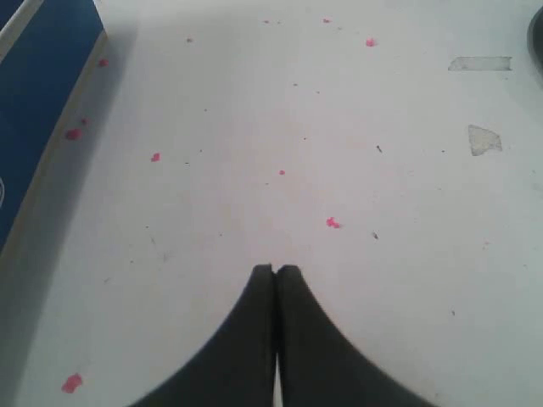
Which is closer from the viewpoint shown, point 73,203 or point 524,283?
point 524,283

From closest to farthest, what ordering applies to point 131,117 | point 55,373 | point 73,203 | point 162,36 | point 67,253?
point 55,373
point 67,253
point 73,203
point 131,117
point 162,36

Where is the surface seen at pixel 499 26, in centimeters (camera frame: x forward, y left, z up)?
(39.2, -21.3, 14.7)

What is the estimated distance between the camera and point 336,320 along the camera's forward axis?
22.4cm

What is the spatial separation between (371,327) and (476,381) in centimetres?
5.3

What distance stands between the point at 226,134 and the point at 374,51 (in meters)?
0.163

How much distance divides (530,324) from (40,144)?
1.089ft

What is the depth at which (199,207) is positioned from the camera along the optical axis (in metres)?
0.280

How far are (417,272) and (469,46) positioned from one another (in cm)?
24.0

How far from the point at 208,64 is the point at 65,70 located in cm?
12.0

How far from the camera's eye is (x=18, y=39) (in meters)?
0.289

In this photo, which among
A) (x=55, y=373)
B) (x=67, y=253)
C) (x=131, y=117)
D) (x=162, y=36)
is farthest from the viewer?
(x=162, y=36)

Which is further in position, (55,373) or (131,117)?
(131,117)

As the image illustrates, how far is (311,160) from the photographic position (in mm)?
300

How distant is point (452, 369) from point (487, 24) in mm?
328

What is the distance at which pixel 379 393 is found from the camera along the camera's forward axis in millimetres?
61

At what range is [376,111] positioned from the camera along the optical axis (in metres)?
0.329

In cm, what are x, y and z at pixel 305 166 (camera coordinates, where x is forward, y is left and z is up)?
(29.7, -2.5, 1.3)

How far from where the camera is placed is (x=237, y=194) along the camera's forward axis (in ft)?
0.933

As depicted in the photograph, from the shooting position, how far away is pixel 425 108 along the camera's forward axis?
0.327 m

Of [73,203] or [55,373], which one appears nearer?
[55,373]

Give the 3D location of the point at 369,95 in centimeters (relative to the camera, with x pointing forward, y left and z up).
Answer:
(34.2, -8.1, 7.3)

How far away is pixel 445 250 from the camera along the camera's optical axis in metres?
0.246
